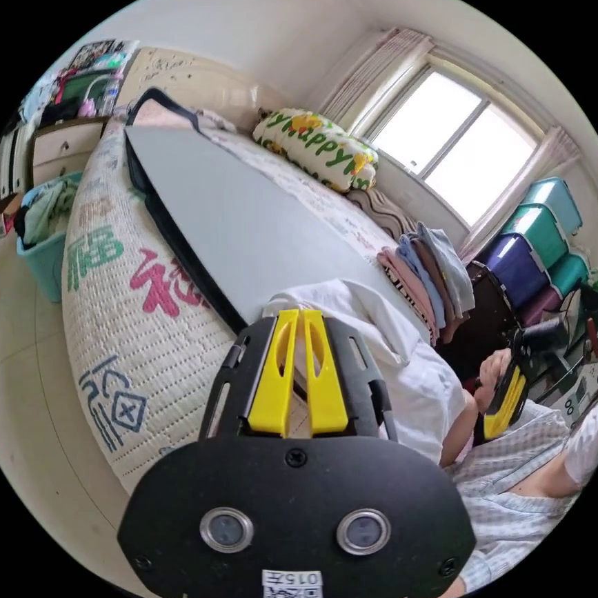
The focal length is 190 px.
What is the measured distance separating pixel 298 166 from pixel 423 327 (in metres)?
1.619

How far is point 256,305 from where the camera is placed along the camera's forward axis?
0.815 ft

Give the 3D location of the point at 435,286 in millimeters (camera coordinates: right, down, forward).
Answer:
(530, -52, 642)

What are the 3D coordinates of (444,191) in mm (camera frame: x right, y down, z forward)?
(1542, -1159, 1528)

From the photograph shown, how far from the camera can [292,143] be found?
4.447ft

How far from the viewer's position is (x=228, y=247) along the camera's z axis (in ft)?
0.966

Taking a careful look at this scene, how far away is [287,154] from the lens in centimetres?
144.5

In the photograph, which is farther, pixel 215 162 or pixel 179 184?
pixel 215 162

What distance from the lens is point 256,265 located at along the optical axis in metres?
0.301

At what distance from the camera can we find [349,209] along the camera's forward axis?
1.184 m

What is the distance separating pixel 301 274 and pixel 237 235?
0.137m

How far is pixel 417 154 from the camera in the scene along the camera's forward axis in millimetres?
1556

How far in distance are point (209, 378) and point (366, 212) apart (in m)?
1.745

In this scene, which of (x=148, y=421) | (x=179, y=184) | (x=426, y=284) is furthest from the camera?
(x=426, y=284)

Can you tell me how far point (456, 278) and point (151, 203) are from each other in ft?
3.254

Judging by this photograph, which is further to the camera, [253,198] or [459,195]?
[459,195]

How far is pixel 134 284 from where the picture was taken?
185 mm

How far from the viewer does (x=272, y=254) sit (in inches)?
13.62

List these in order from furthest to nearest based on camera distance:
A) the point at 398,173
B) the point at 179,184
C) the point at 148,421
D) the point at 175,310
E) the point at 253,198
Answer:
1. the point at 398,173
2. the point at 253,198
3. the point at 179,184
4. the point at 175,310
5. the point at 148,421

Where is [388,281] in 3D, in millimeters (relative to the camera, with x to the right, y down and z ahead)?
(324, -64, 657)

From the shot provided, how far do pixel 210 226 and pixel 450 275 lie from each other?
816 millimetres

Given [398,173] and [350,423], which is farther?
[398,173]
